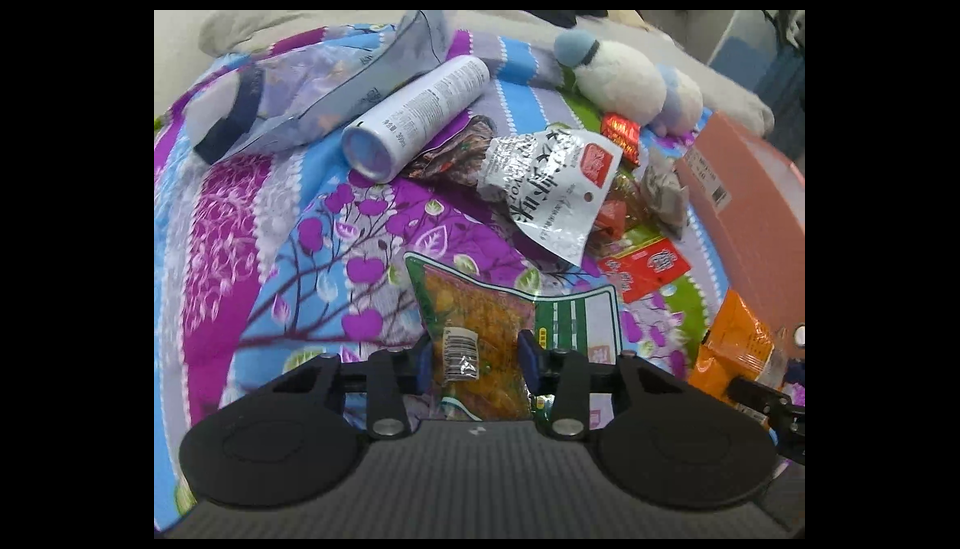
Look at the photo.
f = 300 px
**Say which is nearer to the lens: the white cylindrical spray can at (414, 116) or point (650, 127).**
white cylindrical spray can at (414, 116)

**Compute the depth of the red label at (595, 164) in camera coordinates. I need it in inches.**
8.7

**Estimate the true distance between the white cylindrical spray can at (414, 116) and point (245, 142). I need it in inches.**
6.0

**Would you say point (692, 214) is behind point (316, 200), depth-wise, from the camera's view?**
yes

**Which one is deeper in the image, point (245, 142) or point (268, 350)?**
point (245, 142)

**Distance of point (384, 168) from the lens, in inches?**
9.0

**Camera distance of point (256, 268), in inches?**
6.6

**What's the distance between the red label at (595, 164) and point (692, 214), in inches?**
7.4

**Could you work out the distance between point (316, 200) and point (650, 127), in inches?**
18.6

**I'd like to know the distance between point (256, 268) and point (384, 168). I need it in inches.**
5.0

